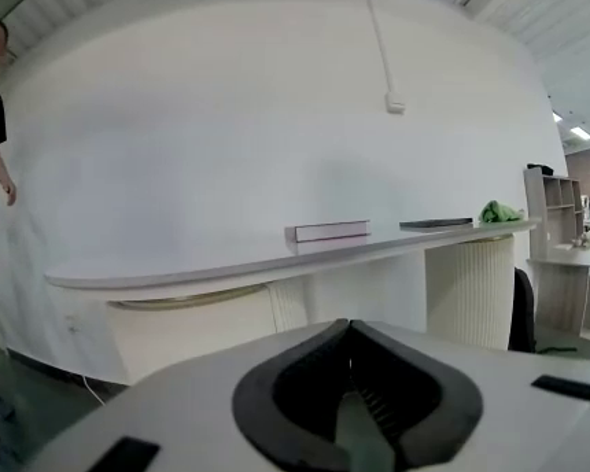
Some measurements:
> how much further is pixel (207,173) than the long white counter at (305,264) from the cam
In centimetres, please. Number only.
55.3
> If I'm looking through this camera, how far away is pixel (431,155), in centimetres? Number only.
78.7
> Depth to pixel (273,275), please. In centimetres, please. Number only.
23.4
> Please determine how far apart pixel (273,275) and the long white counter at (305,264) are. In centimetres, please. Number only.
3.8
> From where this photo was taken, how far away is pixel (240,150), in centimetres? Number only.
79.3
